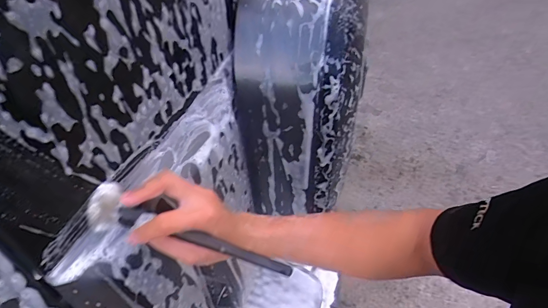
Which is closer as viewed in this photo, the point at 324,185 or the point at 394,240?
the point at 394,240

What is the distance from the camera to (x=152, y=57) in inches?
15.89

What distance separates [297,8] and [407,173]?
5.404ft

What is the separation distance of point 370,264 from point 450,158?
1.884 meters

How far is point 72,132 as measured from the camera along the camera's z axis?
12.53 inches

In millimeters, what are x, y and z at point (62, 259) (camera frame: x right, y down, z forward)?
(-204, 102, 332)

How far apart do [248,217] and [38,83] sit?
25.9 cm

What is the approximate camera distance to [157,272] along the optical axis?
0.428 metres

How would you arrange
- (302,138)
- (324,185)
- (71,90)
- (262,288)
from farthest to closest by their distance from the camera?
(262,288) → (324,185) → (302,138) → (71,90)

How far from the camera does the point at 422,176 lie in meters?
1.999

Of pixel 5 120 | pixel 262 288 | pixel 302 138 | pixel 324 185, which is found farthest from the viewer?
pixel 262 288

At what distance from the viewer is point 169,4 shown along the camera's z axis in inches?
16.61

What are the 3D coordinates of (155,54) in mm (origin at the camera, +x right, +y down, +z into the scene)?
(-135, -113, 409)

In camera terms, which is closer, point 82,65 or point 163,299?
point 82,65

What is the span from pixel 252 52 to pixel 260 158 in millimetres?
207

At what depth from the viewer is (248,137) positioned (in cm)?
66.8

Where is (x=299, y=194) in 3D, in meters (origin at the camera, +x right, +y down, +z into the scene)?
(0.054, 0.089, 0.772)

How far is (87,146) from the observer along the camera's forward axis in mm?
336

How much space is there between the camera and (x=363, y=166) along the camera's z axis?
6.749ft

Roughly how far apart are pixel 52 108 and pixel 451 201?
77.21 inches

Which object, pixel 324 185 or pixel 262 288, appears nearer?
pixel 324 185

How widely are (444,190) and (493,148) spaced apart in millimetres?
445

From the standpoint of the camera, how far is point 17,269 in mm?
291
